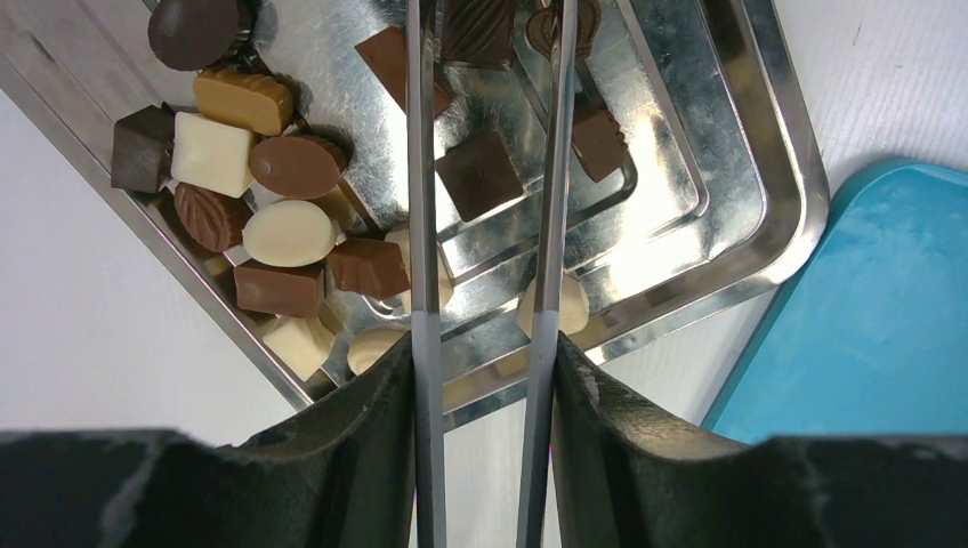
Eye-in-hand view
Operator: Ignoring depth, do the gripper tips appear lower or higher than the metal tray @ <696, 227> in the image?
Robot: lower
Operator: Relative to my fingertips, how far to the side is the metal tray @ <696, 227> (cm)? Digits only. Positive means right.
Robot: 9.1
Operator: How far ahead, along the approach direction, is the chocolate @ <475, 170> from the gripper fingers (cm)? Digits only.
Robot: 6.9
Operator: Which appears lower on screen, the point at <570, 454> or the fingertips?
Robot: the point at <570, 454>
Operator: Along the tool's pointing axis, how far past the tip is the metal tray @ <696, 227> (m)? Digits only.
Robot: 0.070
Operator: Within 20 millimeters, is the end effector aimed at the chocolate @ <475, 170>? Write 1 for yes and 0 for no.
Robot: 1
